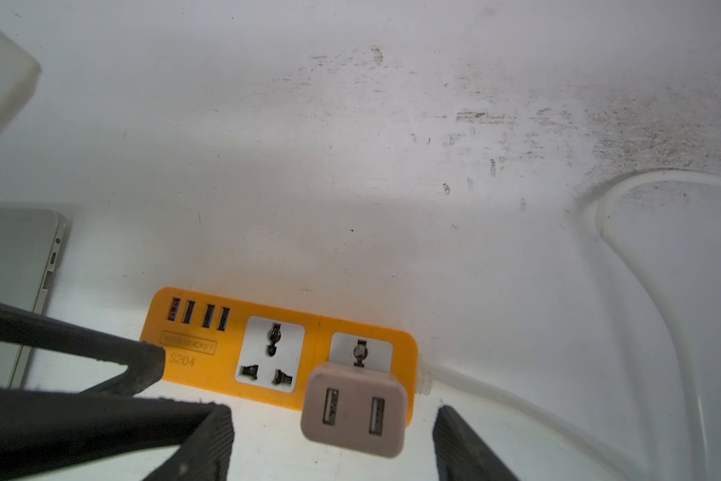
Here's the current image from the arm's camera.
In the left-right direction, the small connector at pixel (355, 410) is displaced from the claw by 1 centimeter right.
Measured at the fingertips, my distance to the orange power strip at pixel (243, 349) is 8 centimeters.
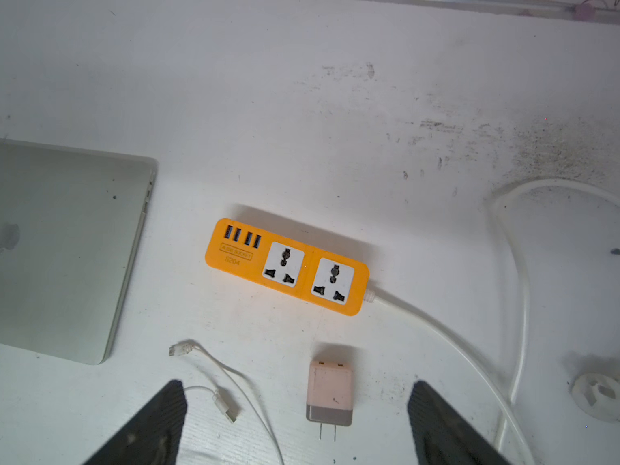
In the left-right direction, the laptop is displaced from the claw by 31 centimeters left.
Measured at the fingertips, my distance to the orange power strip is 17 centimeters.
